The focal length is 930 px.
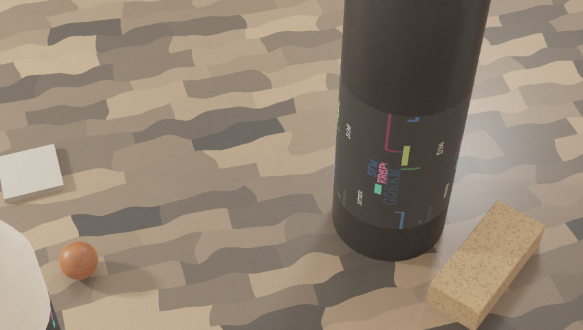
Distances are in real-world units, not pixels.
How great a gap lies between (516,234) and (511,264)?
2.8 centimetres

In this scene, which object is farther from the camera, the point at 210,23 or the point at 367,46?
the point at 210,23

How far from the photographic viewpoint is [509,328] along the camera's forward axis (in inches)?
26.12

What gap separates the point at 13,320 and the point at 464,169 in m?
0.421

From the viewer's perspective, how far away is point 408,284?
2.255 feet

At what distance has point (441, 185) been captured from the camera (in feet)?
2.138

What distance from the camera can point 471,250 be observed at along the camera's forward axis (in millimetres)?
678

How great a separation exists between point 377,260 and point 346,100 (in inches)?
5.88

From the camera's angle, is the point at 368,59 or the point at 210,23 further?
the point at 210,23

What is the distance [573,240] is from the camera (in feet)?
2.347

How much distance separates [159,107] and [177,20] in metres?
0.117

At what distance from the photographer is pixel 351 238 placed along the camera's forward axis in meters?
0.700

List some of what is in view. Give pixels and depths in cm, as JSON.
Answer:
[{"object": "tile", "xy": [30, 173], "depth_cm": 75.0}, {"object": "ball", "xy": [78, 260], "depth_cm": 67.0}, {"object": "box", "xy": [485, 265], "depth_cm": 67.0}]

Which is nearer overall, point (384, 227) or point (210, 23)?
point (384, 227)

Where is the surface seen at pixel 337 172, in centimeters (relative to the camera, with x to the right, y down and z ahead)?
(3.3, 0.6, 67.7)

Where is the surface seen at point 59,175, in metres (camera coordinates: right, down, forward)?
(-0.186, 0.009, 0.749)

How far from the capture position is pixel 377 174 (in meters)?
0.632

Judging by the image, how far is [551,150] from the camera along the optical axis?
777 mm
